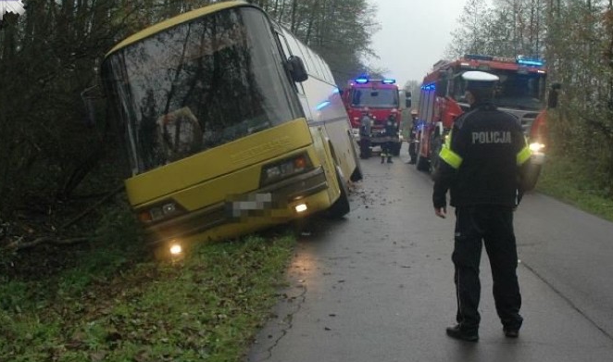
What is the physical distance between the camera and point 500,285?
592cm

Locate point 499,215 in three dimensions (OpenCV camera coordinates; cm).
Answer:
(149, 26, 579)

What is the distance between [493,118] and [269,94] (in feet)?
13.8

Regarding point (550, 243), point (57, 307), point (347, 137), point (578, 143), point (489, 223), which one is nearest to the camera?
point (489, 223)

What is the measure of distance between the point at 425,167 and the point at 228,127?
48.0 feet

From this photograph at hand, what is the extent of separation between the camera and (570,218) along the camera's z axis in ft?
43.1

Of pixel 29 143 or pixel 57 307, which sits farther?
pixel 29 143

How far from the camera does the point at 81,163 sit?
14.8 metres

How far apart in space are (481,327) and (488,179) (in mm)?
1298

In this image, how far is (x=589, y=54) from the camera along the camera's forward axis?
69.3ft

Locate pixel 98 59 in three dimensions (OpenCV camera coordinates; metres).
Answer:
(-3.51, -2.05, 12.94)

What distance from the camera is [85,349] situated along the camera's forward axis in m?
5.29

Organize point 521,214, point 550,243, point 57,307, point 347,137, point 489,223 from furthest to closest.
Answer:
1. point 347,137
2. point 521,214
3. point 550,243
4. point 57,307
5. point 489,223

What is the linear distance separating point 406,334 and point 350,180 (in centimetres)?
1079

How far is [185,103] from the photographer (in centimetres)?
971

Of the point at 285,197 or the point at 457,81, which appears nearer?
the point at 285,197

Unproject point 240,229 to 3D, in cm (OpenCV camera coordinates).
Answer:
(-83, 60, 957)

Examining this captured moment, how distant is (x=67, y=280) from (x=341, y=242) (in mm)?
3608

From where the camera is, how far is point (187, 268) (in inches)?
328

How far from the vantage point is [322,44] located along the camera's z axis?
48.3 metres

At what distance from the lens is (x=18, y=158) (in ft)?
39.4

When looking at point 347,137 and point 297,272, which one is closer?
point 297,272

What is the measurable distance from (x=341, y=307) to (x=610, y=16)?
52.4ft
